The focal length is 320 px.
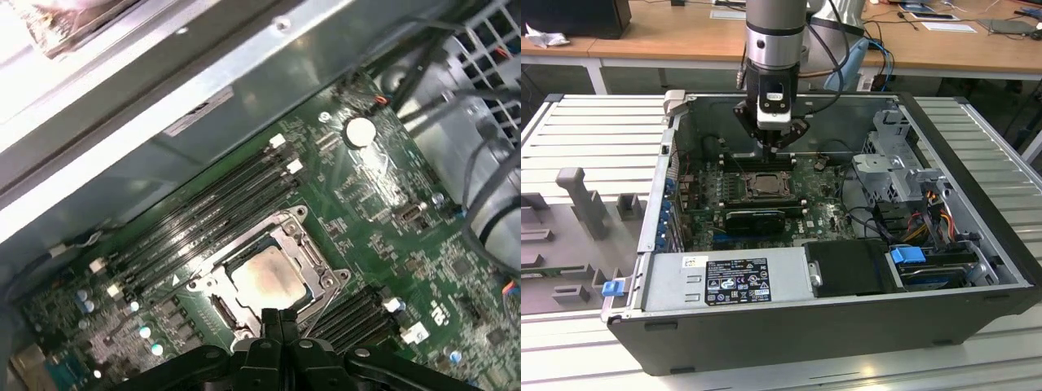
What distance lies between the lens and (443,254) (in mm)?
233

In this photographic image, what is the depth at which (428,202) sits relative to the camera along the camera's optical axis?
0.763 ft

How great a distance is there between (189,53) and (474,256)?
0.803 feet

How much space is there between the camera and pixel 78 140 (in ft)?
0.270

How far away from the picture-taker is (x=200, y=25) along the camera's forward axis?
0.081m

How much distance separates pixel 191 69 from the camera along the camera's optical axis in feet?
0.270

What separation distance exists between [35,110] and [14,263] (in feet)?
0.494

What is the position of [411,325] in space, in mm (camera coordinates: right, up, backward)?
(112, -92, -234)

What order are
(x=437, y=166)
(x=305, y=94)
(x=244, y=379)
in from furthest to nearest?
(x=437, y=166)
(x=305, y=94)
(x=244, y=379)

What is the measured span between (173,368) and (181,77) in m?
0.082

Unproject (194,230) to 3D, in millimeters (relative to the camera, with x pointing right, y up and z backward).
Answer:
(-46, -22, -231)

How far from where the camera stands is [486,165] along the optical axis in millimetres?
246

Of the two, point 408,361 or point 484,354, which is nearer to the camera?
point 408,361

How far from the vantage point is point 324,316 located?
23.0 centimetres

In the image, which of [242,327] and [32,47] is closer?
[242,327]

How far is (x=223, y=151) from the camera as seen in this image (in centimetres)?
22.3

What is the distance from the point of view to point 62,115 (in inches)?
3.21

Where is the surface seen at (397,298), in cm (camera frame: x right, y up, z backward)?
(10.0, -7.2, -23.1)

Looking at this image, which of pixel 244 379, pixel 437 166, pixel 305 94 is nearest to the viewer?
pixel 244 379

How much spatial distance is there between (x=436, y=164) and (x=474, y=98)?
0.180 feet

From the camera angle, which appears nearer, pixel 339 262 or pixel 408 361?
pixel 408 361

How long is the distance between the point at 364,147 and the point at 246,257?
0.115 meters

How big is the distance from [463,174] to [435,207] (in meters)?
0.041
